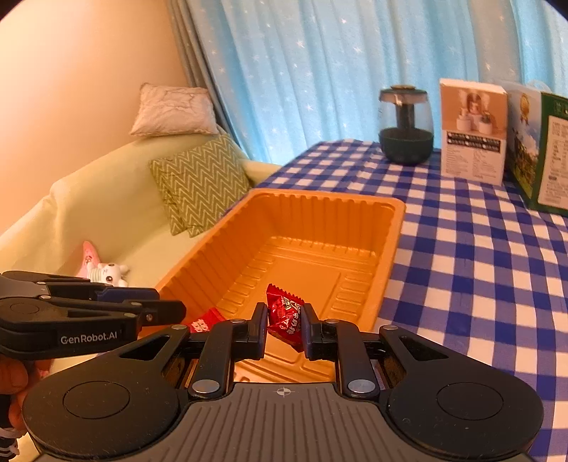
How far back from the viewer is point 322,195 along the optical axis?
0.332 m

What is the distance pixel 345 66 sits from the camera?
2.423ft

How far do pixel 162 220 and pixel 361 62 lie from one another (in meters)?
1.103

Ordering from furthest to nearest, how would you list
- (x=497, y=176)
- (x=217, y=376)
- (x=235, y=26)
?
(x=235, y=26) → (x=497, y=176) → (x=217, y=376)

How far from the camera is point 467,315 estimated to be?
0.710 ft

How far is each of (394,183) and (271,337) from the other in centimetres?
35.9

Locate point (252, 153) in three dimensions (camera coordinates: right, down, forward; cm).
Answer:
(-17.2, -50.8, 139.8)

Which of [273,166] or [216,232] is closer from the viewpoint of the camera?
[216,232]

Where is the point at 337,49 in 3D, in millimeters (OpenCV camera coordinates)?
(183, -668, 708)

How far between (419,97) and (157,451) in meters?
0.601

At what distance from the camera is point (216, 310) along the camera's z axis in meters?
0.282

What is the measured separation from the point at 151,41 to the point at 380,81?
134.3 centimetres

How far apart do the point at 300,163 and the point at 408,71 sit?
1.486 feet

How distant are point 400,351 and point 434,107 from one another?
81.5cm

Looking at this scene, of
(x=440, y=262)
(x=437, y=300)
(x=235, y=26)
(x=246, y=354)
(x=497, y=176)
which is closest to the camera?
(x=246, y=354)

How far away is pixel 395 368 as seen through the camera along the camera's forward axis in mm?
68

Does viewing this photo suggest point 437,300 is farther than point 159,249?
No

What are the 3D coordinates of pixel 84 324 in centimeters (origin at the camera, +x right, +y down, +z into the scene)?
(-9.5, 3.7, 9.6)

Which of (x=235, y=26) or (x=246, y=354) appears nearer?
(x=246, y=354)

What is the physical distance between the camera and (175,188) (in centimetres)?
108.7

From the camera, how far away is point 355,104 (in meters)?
0.821

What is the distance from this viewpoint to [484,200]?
0.349 meters

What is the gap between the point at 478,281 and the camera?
0.242 meters
